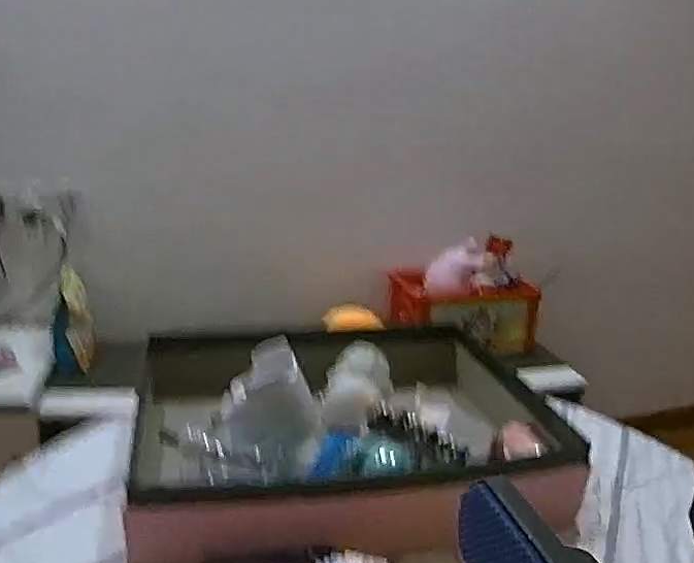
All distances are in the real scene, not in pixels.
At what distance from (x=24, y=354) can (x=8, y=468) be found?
0.268 m

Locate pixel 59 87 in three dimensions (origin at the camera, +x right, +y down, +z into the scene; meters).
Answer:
(-0.634, -0.452, 1.288)

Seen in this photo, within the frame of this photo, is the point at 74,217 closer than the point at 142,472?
No

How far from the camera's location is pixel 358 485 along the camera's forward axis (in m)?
0.327

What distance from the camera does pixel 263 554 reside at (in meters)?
0.321

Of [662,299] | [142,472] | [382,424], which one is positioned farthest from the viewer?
[662,299]

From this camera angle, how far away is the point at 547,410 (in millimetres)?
419

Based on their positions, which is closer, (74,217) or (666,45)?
(74,217)

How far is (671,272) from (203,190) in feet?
4.722

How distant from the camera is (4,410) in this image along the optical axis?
1.047 m

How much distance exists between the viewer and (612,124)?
165.8cm

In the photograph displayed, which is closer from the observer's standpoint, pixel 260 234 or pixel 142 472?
pixel 142 472

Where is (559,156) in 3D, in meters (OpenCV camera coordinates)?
(0.587, -0.331, 1.637)

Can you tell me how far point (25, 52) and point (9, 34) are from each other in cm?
5.9

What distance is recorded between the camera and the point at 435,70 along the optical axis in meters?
1.498

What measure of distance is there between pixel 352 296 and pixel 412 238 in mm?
210

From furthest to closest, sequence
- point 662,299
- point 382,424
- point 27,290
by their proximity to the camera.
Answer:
point 662,299
point 27,290
point 382,424

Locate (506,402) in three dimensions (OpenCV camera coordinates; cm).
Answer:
(12.6, 9.1, 47.6)

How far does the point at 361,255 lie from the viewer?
156.3 cm

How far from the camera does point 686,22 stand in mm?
1652

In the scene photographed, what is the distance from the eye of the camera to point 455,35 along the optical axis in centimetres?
148.8

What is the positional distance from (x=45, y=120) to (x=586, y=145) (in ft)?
4.572

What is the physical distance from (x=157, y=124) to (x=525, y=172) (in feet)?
3.081
